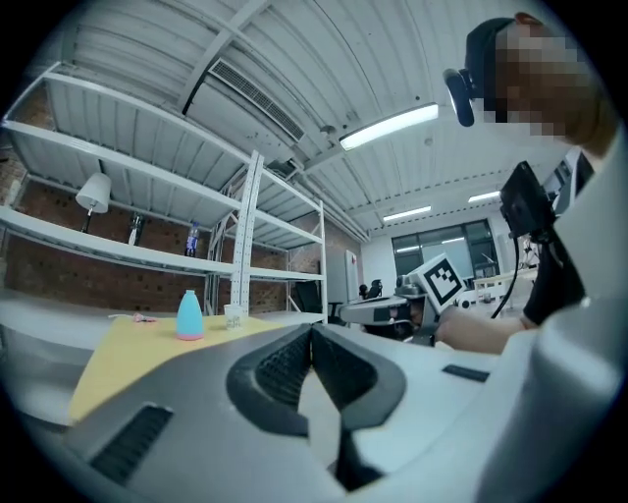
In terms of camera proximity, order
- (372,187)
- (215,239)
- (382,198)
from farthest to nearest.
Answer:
(382,198)
(372,187)
(215,239)

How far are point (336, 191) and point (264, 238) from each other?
6.770 ft

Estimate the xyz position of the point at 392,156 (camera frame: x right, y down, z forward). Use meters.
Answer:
(1.307, -1.546, 2.025)

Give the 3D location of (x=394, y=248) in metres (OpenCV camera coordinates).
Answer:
(2.831, -0.094, 4.767)

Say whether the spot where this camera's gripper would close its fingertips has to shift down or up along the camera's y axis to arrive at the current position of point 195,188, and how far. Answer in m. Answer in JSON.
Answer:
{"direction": "up", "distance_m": 0.405}

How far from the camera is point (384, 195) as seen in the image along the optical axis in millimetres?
3069

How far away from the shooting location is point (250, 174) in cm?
99.9

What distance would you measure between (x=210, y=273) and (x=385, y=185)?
3.255 meters

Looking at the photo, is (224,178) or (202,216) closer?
(202,216)

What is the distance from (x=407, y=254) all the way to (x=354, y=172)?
140.13 inches

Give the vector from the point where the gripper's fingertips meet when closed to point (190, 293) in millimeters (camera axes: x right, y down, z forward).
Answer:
(-367, 71, 244)

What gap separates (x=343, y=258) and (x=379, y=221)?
8.850ft

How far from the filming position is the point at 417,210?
293.9 centimetres

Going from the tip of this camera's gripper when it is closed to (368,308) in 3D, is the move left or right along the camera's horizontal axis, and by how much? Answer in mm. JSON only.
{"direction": "right", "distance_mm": 65}

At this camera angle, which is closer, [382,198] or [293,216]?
[293,216]

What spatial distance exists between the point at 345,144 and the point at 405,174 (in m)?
1.654

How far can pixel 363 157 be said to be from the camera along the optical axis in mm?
2102

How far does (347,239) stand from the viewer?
170.48 inches

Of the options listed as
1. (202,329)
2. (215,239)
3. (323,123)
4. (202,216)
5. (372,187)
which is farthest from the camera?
(372,187)

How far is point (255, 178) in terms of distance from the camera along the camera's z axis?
3.421ft

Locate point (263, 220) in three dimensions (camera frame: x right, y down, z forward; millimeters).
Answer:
(-378, -229, 1080)

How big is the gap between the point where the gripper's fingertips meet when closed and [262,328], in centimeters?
51.1

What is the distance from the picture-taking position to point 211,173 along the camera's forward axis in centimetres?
106.9

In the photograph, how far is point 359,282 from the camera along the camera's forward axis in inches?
181.20

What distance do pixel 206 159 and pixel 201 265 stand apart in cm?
88.6

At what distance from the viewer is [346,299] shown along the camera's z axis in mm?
2236

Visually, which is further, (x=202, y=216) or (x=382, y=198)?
(x=382, y=198)
